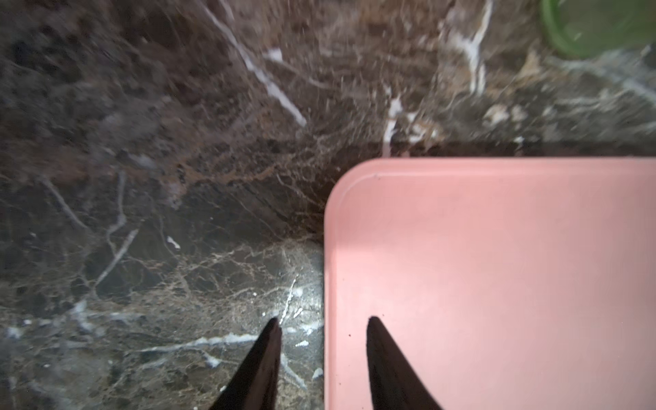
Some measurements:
In the frame, are the jaws right or left of the pink tray located at (497, 258)? Answer: left
Which way along the left-right axis of the frame is the hand from the tall green tumbler located at (588, 27)? Answer: left
Considering only the image's vertical axis, to reach the tall green tumbler located at (588, 27), which way does the pink tray located at (497, 258) need to move? Answer: up
